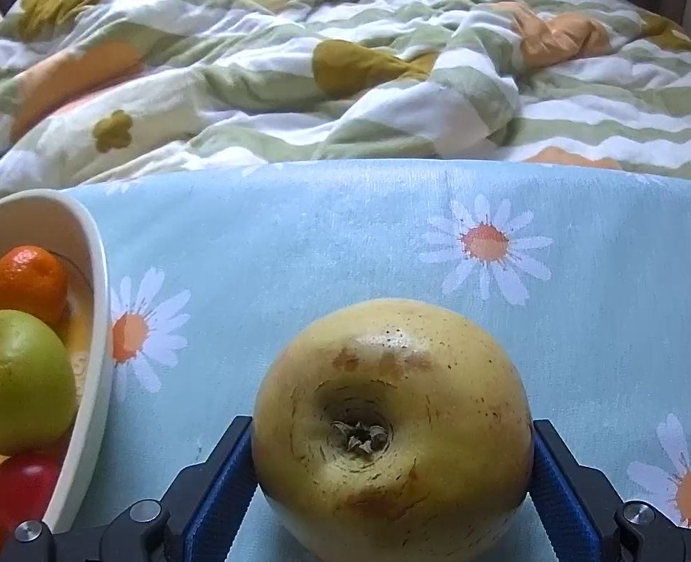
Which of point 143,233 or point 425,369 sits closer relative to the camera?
point 425,369

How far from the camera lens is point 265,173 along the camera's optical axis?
20.9cm

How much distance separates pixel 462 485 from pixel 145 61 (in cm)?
81.1

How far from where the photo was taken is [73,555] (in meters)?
0.061

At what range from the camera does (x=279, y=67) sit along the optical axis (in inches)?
21.31

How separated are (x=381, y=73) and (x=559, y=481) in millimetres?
537

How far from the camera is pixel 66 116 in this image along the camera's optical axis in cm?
54.9

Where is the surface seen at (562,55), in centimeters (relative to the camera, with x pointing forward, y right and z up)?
(57.9, 33.6, 37.2)

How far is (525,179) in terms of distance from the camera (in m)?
0.190

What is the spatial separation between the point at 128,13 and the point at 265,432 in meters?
0.789

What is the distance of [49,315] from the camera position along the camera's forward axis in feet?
0.493

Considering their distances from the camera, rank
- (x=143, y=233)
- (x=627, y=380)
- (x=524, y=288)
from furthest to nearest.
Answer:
(x=143, y=233), (x=524, y=288), (x=627, y=380)

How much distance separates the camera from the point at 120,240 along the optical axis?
196 mm

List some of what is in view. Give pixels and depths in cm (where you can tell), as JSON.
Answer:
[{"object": "large yellow pear", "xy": [393, 438], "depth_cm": 7.8}, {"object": "white bowl", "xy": [93, 273]}, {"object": "daisy tablecloth", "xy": [609, 273], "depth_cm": 15.7}]

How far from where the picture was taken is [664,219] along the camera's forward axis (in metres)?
0.170

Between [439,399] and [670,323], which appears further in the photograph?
[670,323]

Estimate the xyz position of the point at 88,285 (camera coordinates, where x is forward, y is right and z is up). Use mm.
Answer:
(170, -113, 0)

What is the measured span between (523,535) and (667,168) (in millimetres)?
447
